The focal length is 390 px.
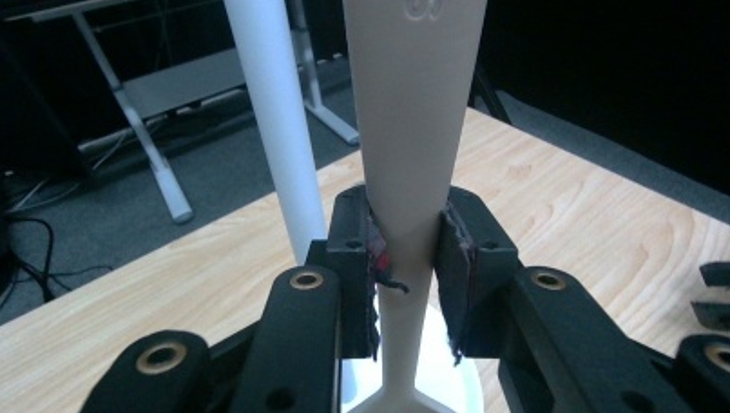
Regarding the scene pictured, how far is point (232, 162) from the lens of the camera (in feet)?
5.24

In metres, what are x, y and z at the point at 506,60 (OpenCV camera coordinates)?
(0.581, -0.600, 1.608)

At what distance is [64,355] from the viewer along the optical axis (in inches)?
14.42

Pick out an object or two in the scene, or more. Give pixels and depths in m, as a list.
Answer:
- long handle (415, 98): 0.070 m

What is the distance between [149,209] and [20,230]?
45.4 centimetres

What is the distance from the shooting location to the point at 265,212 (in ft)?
1.59

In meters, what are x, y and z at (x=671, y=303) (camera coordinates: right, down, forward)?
(0.274, 0.087, 0.347)

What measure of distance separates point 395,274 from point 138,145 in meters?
1.97

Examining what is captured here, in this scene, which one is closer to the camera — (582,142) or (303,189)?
(303,189)

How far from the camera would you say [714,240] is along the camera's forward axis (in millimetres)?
393

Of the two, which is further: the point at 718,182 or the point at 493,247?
the point at 718,182

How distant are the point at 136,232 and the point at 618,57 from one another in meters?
1.70

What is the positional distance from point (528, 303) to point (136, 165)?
1.87 m

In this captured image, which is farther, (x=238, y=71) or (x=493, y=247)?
(x=238, y=71)

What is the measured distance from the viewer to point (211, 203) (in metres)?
1.42

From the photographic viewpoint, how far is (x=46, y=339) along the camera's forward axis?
381 mm

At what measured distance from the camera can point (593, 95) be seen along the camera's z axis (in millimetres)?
1376

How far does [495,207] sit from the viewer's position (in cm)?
45.7
